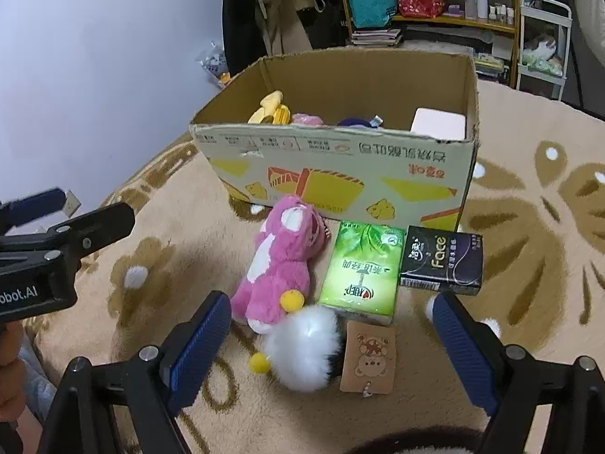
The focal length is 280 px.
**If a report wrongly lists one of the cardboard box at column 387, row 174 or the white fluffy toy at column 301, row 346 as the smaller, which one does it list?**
the cardboard box

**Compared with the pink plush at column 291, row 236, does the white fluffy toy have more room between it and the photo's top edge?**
yes

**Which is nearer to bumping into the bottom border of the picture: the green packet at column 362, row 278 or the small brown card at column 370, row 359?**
the small brown card

